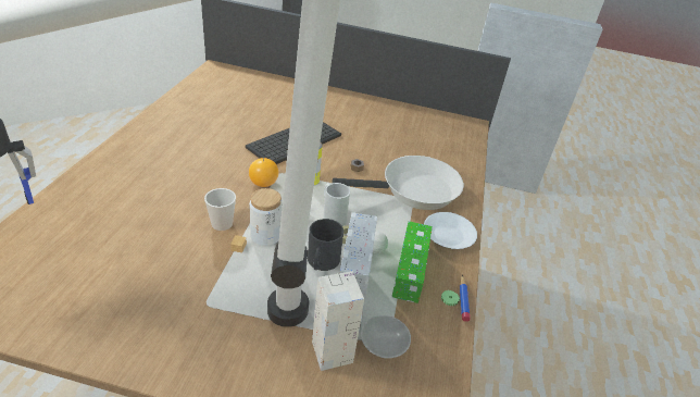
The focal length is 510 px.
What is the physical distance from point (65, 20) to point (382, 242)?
0.81 metres

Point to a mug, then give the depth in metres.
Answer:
(325, 250), 1.199 metres

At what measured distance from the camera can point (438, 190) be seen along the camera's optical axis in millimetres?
1536

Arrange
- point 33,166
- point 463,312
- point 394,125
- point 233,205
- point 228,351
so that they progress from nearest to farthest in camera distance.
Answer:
point 33,166 < point 228,351 < point 463,312 < point 233,205 < point 394,125

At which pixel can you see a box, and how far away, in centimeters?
(337, 320), 93.9 centimeters

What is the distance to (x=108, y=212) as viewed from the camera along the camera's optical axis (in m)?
1.33

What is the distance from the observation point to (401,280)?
1154mm

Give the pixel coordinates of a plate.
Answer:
[451,230]

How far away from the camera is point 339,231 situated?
4.079ft

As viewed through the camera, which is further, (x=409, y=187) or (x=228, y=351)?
(x=409, y=187)

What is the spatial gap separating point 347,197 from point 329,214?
0.231 ft

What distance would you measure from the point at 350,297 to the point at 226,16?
1436mm

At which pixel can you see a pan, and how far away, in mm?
[416,182], 1560 mm

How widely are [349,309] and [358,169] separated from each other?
0.71 metres

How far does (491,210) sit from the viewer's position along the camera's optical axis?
9.073 feet

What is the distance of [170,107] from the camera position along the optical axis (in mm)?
1768

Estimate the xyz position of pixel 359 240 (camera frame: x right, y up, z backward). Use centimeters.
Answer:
(2.0, -9.0, -106.9)

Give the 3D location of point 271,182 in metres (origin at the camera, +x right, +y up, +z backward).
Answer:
(-0.222, 0.046, -1.444)

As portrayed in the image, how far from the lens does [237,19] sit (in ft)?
6.39

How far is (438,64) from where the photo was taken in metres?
1.85

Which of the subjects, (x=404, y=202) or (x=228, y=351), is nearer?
(x=228, y=351)
